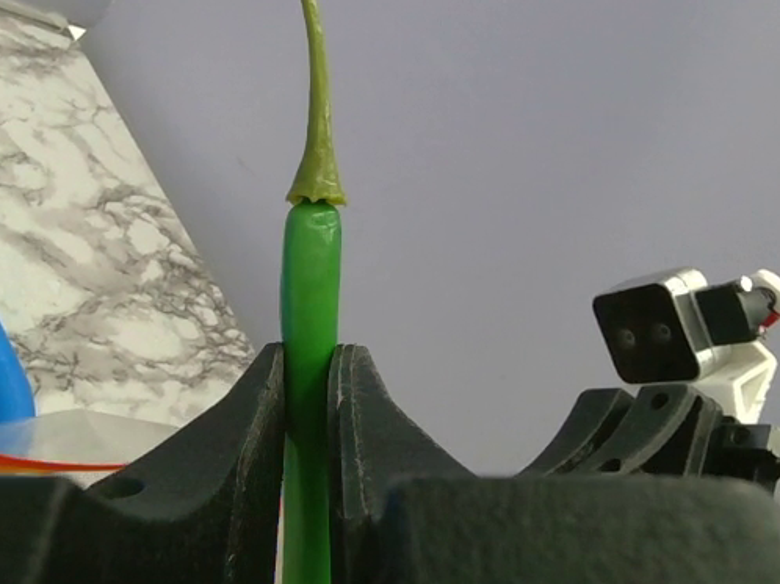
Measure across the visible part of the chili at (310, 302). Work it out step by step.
True size ≈ 1.2 cm
Endpoints: (281, 301), (339, 303)
Size in pixels = sqrt((339 - 281)^2 + (303 - 301)^2) = 58 px
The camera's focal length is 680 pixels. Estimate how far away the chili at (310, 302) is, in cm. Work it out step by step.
Distance from the camera = focal length * true size / size in pixels = 680 * 1.2 / 58 = 14.1 cm
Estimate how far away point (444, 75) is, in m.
0.66
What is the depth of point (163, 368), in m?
0.57
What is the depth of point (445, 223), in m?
0.67
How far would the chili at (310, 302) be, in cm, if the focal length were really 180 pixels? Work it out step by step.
Distance from the camera = focal length * true size / size in pixels = 180 * 1.2 / 58 = 3.7 cm
